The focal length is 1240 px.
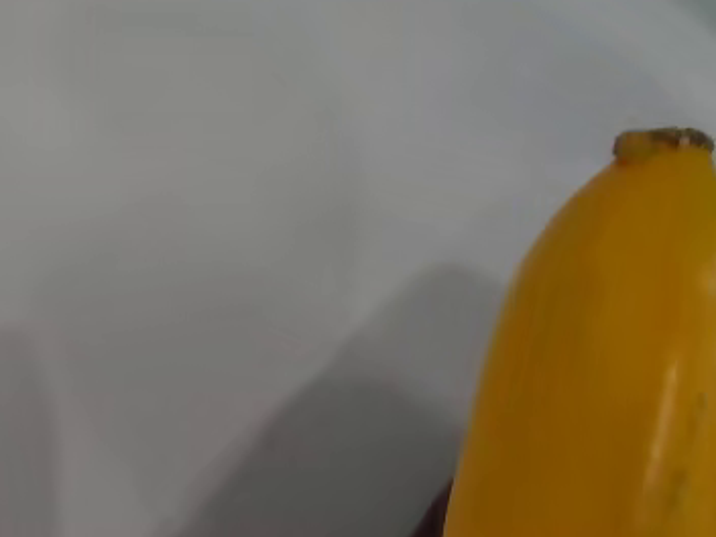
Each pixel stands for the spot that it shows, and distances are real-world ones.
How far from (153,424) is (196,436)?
15 mm

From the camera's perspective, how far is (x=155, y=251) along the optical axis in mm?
429

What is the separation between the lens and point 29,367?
38.8cm

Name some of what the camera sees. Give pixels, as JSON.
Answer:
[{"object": "banana", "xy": [609, 454]}]

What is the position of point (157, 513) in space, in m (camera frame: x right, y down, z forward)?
(-0.062, 0.076, 0.383)

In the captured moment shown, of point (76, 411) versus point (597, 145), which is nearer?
point (76, 411)

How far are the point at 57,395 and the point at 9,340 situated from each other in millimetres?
24

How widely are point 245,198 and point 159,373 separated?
82 millimetres

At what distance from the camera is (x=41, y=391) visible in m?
0.39

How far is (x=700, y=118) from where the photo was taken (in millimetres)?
589

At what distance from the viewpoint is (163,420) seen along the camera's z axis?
0.40 metres

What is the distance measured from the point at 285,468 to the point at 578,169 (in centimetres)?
20.4

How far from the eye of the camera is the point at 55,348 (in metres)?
0.40

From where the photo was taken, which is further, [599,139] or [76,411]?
[599,139]

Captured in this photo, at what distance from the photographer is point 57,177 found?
1.400ft

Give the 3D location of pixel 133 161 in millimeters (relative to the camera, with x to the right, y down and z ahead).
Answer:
(-81, -39, 443)

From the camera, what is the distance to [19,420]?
0.38 metres
